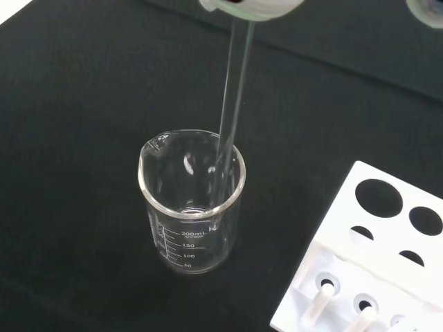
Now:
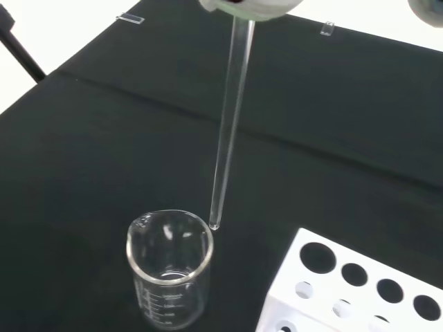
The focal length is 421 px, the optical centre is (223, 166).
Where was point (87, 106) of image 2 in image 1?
[102, 18]
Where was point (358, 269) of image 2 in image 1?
[431, 214]
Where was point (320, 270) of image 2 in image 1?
[381, 213]
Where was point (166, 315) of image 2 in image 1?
[185, 257]
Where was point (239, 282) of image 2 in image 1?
[273, 224]
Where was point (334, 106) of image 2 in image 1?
[395, 27]
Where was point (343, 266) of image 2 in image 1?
[412, 210]
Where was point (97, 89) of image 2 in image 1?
out of view
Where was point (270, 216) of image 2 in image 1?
[312, 151]
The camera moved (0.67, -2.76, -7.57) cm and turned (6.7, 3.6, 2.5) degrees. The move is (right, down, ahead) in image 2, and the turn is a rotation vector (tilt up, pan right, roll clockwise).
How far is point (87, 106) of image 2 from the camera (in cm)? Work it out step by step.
Match in image 1: (102, 18)
Lens distortion: small
With the camera's turn undone = (102, 18) rotated by (-6.7, -3.6, -2.5) degrees = (72, 75)
Parallax in y = 75 - 106 = -31 px
Pixels from centre = 75 - 166 = -91 px
Depth = (focal length * move down - pixels from centre * move ahead) / parallax = (421 * (-2.76) - (-91) * (-7.57)) / (-31) = (-1161.96 - 688.87) / (-31) = -1850.83 / (-31) = 59.7 cm
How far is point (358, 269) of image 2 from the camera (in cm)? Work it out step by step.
Match in image 1: (431, 214)
Lens distortion: small
With the camera's turn undone = (431, 214) rotated by (-6.7, -3.6, -2.5) degrees = (405, 254)
Parallax in x = 405 - 358 = 47 px
Pixels from centre = 405 - 223 = 182 px
Depth = (focal length * move right - pixels from centre * move ahead) / parallax = (421 * 0.67 - 182 * (-7.57)) / 47 = (282.07 - (-1377.74)) / 47 = 1659.81 / 47 = 35.3 cm
